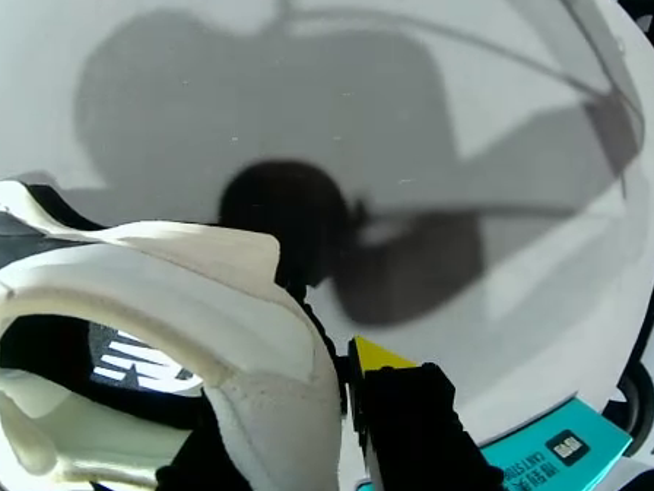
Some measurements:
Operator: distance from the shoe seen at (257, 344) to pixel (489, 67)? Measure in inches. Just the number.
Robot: 8.8
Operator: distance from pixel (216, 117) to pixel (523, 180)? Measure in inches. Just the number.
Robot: 8.5
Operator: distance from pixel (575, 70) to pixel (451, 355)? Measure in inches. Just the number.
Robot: 11.6
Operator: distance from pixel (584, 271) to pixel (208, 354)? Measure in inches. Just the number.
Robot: 13.9
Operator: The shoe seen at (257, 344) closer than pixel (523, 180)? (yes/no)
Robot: yes
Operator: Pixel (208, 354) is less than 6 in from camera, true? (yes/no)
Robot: yes
